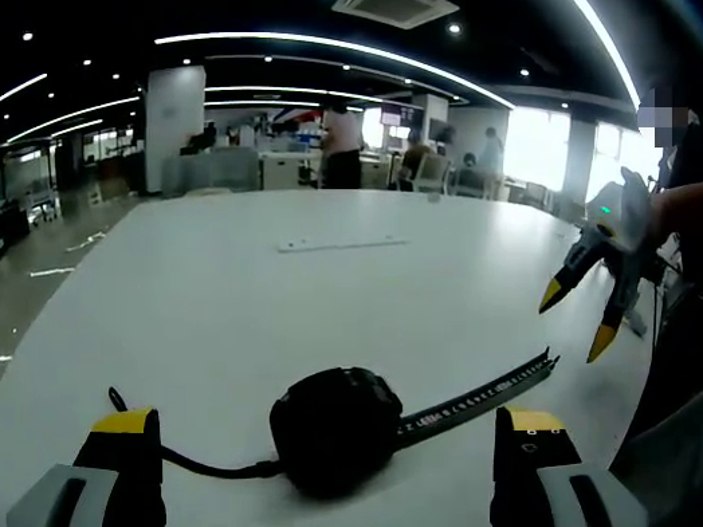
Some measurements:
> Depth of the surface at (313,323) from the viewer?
roughly 33.9 centimeters
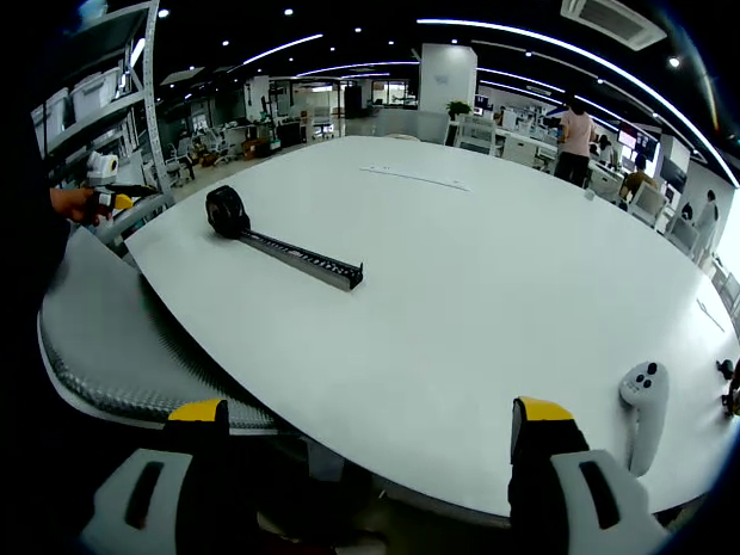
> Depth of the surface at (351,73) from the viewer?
roughly 488.5 centimeters
